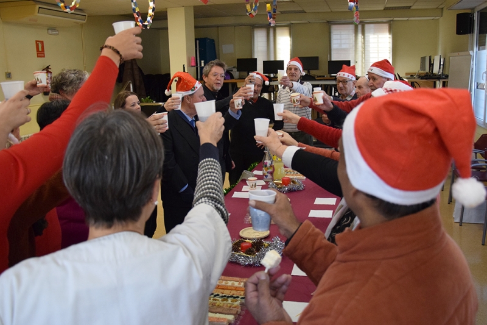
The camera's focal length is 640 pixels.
The z-distance from the camera to the red santa hat at pixel (392, 88) is 411 cm.
Between the spot at pixel (219, 230) and the tinsel garland at pixel (259, 254), the nearer to the camera turns out to be the spot at pixel (219, 230).
The santa hat with white trim at pixel (184, 84) has a depth from the camera of 461 cm.
The estimated depth of the man wearing santa hat at pixel (184, 151) from the camera is 442 cm.
In this image, the depth of the glass bottle on table at pixel (267, 165) is roughly 495 cm.
